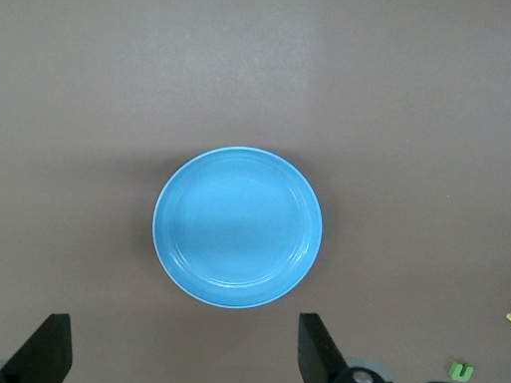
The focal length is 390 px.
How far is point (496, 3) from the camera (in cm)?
42.8
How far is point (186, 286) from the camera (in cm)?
46.7
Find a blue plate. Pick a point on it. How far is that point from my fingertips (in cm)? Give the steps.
Where the fingertips would meet: pixel (186, 322), depth ≈ 16.4 cm
Blue plate: pixel (237, 223), depth ≈ 47.0 cm
Ahead = object depth - fingertip depth = 47.0 - 16.4 = 30.6 cm
Right of the fingertips ≈ 4.3 cm
Down from the fingertips ≈ -0.4 cm
Straight-line distance = √(ahead² + right² + down²) = √(30.6² + 4.3² + (-0.4)²) = 30.9 cm
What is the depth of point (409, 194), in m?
0.47
